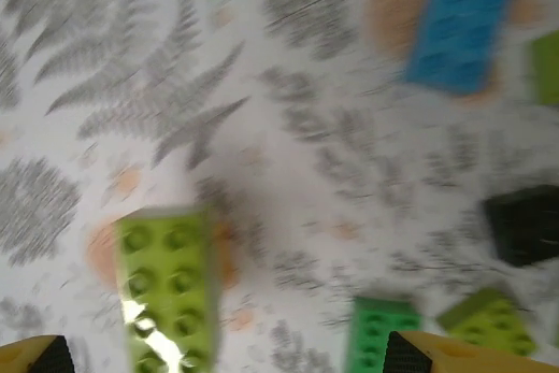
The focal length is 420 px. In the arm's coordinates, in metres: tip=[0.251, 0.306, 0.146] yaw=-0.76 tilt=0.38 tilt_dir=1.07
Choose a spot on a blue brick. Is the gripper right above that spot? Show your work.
Blue brick: pixel (463, 13)
Spot straight below the gripper: (252, 240)
Offset right in the picture: about 0.098 m
Offset up in the picture: about 0.108 m
Picture right, in the arm's axes = (cos(yaw), sin(yaw)) = (cos(-0.76), sin(-0.76)) = (0.725, -0.689)
Picture up, in the arm's axes = (-sin(yaw), cos(yaw)) = (0.689, 0.725)
Move = offset right * picture right + offset up * picture up = 0.098 * (0.725, -0.689) + 0.108 * (0.689, 0.725) = (0.145, 0.011) m
New position = tip + move = (0.251, 0.306) + (0.145, 0.011) = (0.396, 0.317) m
Length of the move = sqrt(0.145^2 + 0.011^2) = 0.145 m
Lined up (within 0.02 m)? 0.145 >= 0.02, so no
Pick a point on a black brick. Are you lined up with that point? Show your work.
Black brick: pixel (526, 223)
Spot straight below the gripper: (252, 240)
Offset right in the picture: about 0.128 m
Offset up in the picture: about 0.012 m
Picture right, in the arm's axes = (cos(yaw), sin(yaw)) = (cos(-0.76), sin(-0.76)) = (0.725, -0.689)
Picture up, in the arm's axes = (-sin(yaw), cos(yaw)) = (0.689, 0.725)
Move = offset right * picture right + offset up * picture up = 0.128 * (0.725, -0.689) + 0.012 * (0.689, 0.725) = (0.101, -0.079) m
New position = tip + move = (0.251, 0.306) + (0.101, -0.079) = (0.352, 0.227) m
Length of the move = sqrt(0.101^2 + (-0.079)^2) = 0.128 m
Lined up (within 0.02 m)? 0.128 >= 0.02, so no
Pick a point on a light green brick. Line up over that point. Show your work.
Light green brick: pixel (166, 291)
Spot straight below the gripper: (252, 240)
Offset right in the picture: about -0.028 m
Offset up in the picture: about -0.004 m
Picture right, in the arm's axes = (cos(yaw), sin(yaw)) = (cos(-0.76), sin(-0.76)) = (0.725, -0.689)
Picture up, in the arm's axes = (-sin(yaw), cos(yaw)) = (0.689, 0.725)
Move = offset right * picture right + offset up * picture up = -0.028 * (0.725, -0.689) + (-0.004) * (0.689, 0.725) = (-0.023, 0.016) m
New position = tip + move = (0.251, 0.306) + (-0.023, 0.016) = (0.228, 0.322) m
Length of the move = sqrt((-0.023)^2 + 0.016^2) = 0.028 m
Lined up to begin with (within 0.02 m)? 0.028 >= 0.02, so no
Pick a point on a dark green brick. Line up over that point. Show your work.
Dark green brick: pixel (372, 363)
Spot straight below the gripper: (252, 240)
Offset right in the picture: about 0.060 m
Offset up in the picture: about -0.057 m
Picture right, in the arm's axes = (cos(yaw), sin(yaw)) = (cos(-0.76), sin(-0.76)) = (0.725, -0.689)
Picture up, in the arm's axes = (-sin(yaw), cos(yaw)) = (0.689, 0.725)
Move = offset right * picture right + offset up * picture up = 0.060 * (0.725, -0.689) + (-0.057) * (0.689, 0.725) = (0.004, -0.083) m
New position = tip + move = (0.251, 0.306) + (0.004, -0.083) = (0.255, 0.223) m
Length of the move = sqrt(0.004^2 + (-0.083)^2) = 0.083 m
Lined up to begin with (within 0.02 m)? 0.083 >= 0.02, so no
